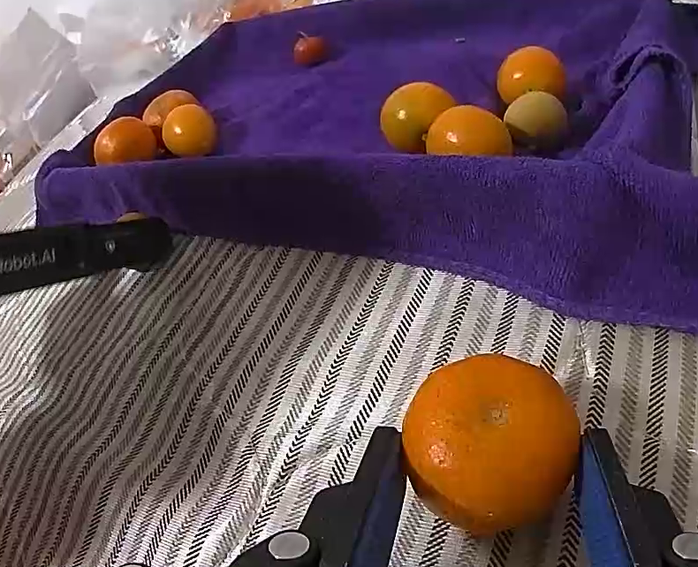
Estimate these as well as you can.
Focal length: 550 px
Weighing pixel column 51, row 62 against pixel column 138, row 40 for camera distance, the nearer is pixel column 138, row 40.
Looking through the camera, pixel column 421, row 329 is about 17 centimetres away.
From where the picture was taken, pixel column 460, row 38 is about 31 centimetres away.
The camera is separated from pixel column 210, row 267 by 23 centimetres.
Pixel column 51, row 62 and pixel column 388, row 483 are 73 centimetres apart.
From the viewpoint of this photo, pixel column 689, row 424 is 11 centimetres away.
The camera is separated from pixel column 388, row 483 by 10 centimetres.
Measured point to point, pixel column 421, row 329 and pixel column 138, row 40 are 50 centimetres apart.
